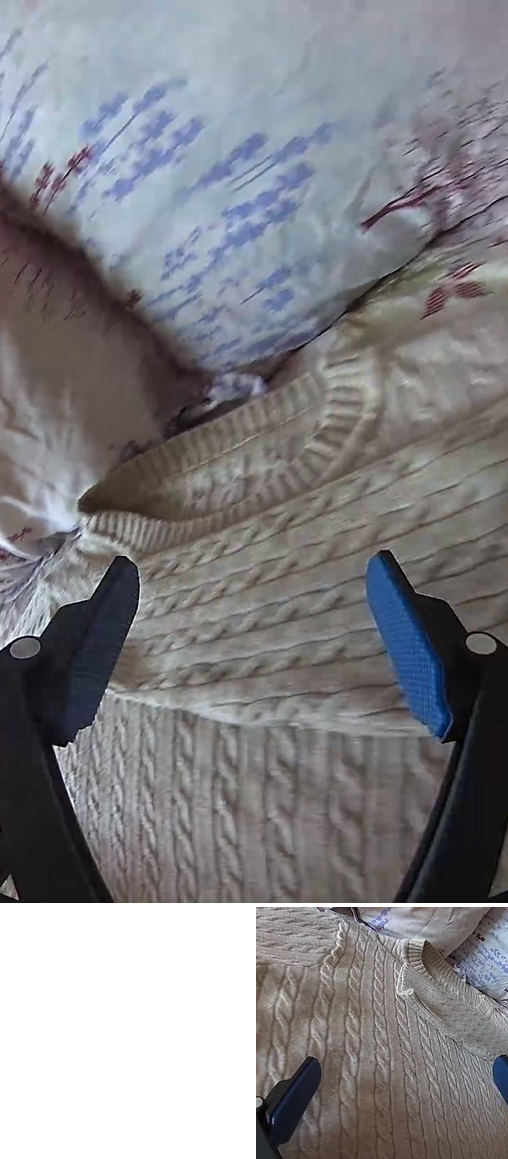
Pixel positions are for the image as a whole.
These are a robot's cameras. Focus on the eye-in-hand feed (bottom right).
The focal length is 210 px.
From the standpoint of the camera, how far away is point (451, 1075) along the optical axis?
0.20 meters

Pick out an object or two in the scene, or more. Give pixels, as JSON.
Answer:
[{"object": "cream cable-knit sweater", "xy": [375, 1051]}]

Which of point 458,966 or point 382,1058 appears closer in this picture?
point 382,1058

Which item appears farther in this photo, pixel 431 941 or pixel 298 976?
pixel 431 941

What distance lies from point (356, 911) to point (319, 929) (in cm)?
9.4

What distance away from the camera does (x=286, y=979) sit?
0.14 m

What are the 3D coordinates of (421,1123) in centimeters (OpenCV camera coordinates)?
(2.8, 7.1, 14.9)

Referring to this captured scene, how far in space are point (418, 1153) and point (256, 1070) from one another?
119mm

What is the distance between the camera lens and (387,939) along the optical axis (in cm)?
27.2

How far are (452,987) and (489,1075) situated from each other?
0.17 meters

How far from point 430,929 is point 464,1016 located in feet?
0.46

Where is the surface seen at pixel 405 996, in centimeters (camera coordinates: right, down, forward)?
(2.8, -4.3, 23.9)

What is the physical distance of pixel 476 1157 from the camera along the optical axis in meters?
0.15

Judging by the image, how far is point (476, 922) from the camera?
278 mm

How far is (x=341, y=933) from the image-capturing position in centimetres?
22.8

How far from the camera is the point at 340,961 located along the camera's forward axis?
20.6 centimetres

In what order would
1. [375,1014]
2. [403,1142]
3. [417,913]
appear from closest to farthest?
[403,1142]
[375,1014]
[417,913]

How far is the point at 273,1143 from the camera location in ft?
0.19
